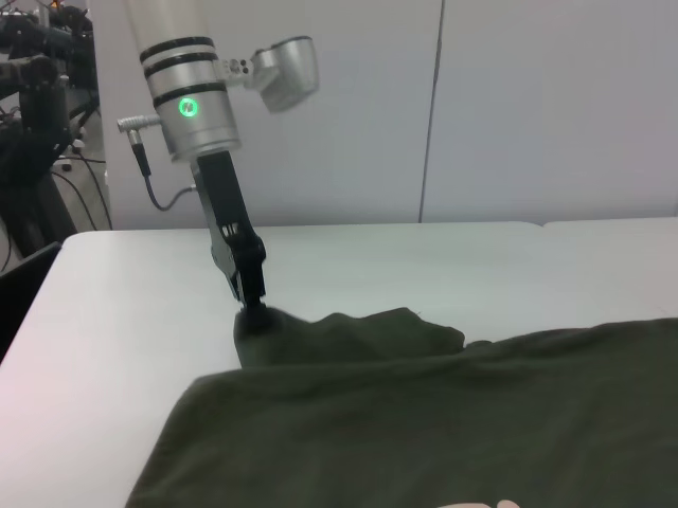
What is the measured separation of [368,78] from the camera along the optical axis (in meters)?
0.786

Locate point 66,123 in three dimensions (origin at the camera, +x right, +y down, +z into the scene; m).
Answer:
(-0.607, -0.291, 1.411)

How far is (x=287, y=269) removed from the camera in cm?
69.2

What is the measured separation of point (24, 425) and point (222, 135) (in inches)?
9.52

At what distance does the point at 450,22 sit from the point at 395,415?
51.3 cm

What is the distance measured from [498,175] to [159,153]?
1.441ft

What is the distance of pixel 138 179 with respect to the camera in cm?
78.9

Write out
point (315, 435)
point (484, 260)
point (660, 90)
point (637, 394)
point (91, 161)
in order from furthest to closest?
point (91, 161) → point (660, 90) → point (484, 260) → point (637, 394) → point (315, 435)

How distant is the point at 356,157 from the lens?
2.706 feet

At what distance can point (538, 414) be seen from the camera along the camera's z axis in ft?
1.533

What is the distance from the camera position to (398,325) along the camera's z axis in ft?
1.915

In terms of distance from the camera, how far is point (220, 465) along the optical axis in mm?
406

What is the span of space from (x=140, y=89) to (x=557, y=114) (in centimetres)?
52.2

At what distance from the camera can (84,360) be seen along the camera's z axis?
20.25 inches

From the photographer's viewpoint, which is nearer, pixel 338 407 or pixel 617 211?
pixel 338 407

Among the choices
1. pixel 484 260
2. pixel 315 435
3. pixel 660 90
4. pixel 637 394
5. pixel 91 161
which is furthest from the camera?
pixel 91 161

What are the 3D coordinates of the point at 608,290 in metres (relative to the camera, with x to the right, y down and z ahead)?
(0.275, 0.035, 0.674)

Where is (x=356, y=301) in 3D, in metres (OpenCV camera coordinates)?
(0.011, 0.044, 0.628)

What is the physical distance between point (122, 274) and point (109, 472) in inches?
11.50

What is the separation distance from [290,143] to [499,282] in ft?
1.026

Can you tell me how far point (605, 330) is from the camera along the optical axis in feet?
1.931

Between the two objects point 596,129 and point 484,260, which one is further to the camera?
point 596,129

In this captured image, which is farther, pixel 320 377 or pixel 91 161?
pixel 91 161
